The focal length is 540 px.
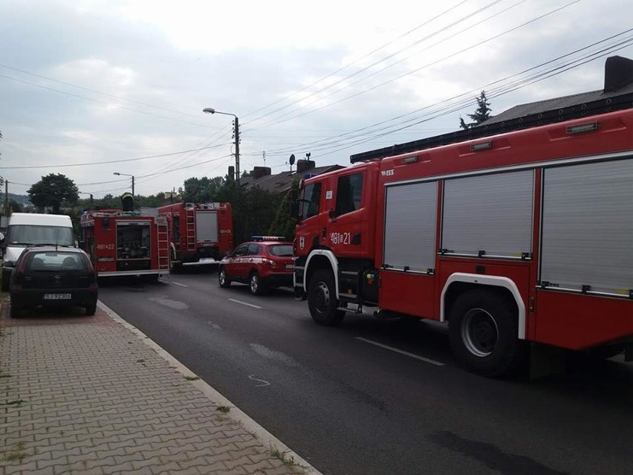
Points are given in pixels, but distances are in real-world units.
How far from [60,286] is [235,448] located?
7.98 meters

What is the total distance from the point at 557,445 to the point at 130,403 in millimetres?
4007

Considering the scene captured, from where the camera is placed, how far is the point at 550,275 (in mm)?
5996

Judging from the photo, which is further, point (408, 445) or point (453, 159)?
point (453, 159)

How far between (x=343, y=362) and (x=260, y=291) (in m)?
8.87

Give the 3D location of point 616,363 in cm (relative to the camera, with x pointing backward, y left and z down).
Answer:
(-765, -427, 179)

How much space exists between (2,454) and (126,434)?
0.90 meters

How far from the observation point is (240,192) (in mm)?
28891

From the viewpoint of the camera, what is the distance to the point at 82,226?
21391 millimetres

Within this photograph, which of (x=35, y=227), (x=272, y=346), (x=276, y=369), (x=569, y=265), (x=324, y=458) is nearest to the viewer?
(x=324, y=458)

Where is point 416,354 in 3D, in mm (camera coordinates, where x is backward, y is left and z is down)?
(-8195, -1525, 1791)

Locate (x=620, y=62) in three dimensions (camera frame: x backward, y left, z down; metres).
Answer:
(-21.75, -12.32, -7.07)

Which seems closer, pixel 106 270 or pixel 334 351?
pixel 334 351

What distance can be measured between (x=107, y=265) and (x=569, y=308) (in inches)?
642

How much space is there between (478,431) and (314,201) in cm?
680

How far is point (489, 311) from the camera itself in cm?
671

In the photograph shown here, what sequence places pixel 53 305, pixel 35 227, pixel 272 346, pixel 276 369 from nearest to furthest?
pixel 276 369 → pixel 272 346 → pixel 53 305 → pixel 35 227

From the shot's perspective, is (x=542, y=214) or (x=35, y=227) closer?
(x=542, y=214)

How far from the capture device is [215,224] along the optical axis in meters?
25.6

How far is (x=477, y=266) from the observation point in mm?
6891

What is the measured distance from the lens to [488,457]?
14.6 feet

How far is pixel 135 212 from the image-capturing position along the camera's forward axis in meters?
20.4

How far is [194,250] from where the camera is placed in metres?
25.1
